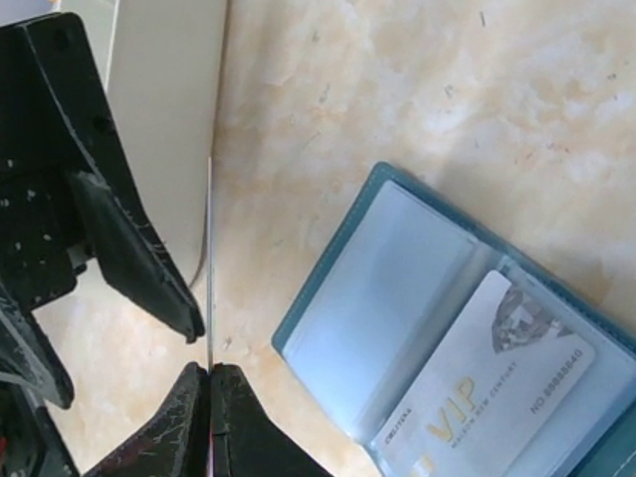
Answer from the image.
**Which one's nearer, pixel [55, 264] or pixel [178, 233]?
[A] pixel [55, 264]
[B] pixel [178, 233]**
A

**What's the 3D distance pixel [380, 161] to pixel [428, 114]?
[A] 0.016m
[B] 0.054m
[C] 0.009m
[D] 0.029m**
D

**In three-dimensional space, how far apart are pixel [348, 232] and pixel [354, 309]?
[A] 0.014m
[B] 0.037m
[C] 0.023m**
B

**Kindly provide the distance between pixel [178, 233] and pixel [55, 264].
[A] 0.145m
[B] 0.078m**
A

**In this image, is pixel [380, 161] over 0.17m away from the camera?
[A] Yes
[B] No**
A

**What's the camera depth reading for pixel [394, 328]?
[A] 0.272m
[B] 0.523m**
A

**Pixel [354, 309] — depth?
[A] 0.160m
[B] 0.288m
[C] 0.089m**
B

